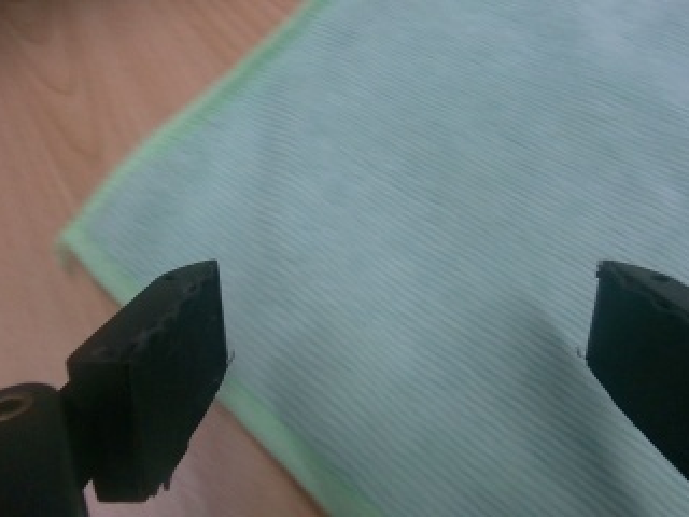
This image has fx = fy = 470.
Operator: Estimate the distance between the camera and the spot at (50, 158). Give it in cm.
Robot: 17.3 centimeters
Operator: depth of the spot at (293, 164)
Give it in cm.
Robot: 15.6 centimeters
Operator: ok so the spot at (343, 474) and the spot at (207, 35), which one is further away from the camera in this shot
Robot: The spot at (207, 35)
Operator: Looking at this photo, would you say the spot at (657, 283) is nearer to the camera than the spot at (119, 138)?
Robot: Yes
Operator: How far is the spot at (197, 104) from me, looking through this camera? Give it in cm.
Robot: 17.5 centimeters
